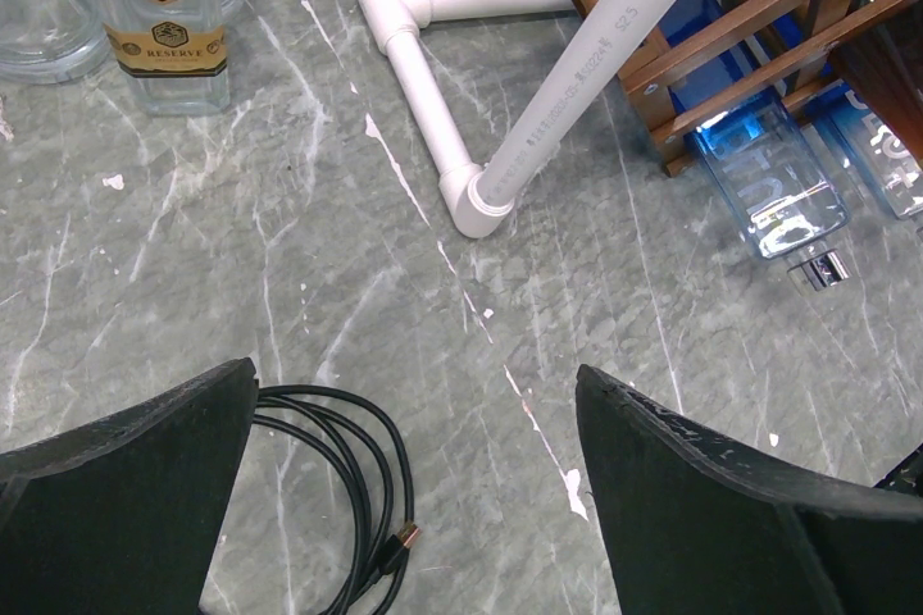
The distance from the gripper fingertips to the dark wine bottle is what? 415 millimeters
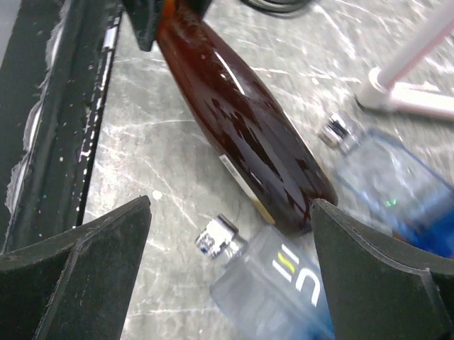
The distance from the gripper fingertips to the dark wine bottle seen at 267,159 is what? 112 millimeters
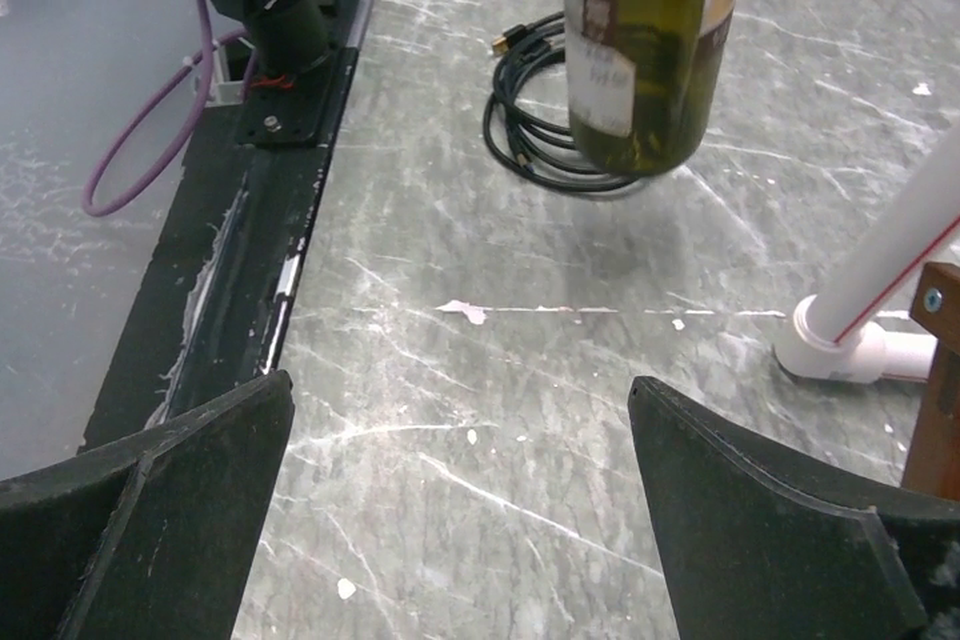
The distance from the gripper fingertips to the wine bottle is what? 183 millimeters
